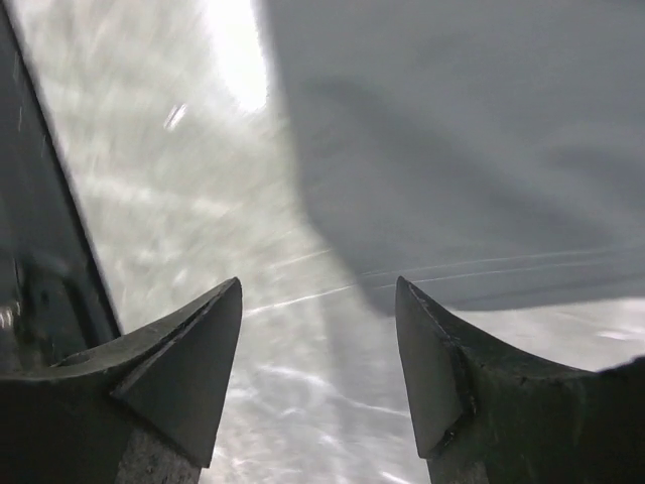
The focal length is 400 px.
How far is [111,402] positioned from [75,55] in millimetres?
222

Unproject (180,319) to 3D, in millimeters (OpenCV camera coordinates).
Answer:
(-39, 21, 103)

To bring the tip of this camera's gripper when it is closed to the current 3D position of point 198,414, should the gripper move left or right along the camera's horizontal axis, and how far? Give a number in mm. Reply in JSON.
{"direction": "left", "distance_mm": 29}

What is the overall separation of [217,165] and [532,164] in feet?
0.539

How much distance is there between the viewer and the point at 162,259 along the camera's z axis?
0.232 meters

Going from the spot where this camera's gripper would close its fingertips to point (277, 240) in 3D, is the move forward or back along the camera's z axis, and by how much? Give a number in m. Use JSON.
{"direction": "forward", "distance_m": 0.072}

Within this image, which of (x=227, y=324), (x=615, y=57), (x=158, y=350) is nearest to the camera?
(x=158, y=350)

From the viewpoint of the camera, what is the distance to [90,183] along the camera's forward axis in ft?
0.745

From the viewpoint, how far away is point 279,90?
204 millimetres

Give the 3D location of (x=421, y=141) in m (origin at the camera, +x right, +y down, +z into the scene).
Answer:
(0.046, -0.050, 0.202)

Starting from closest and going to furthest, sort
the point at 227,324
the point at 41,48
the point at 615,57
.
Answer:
the point at 227,324 < the point at 615,57 < the point at 41,48

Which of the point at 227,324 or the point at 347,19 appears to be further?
the point at 347,19

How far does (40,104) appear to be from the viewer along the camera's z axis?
0.221m

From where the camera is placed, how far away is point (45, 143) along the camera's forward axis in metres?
0.222

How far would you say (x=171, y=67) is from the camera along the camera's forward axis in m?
0.208

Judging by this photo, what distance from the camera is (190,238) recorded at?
8.94 inches

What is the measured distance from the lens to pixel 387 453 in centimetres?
24.2

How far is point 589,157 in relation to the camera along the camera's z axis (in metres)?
0.194

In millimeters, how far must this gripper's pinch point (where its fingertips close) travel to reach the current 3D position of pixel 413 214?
84

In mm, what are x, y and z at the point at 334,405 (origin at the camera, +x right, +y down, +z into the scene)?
(2, 100, 239)

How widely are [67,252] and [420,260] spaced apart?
207mm

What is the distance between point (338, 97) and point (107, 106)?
0.128 m

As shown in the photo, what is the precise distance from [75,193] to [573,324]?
11.45 inches

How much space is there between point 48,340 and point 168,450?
21.7 cm

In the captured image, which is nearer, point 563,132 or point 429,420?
point 429,420

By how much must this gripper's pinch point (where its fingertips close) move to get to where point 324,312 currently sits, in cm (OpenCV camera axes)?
(0.2, 2.3, 7.8)

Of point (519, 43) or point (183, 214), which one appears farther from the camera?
point (183, 214)
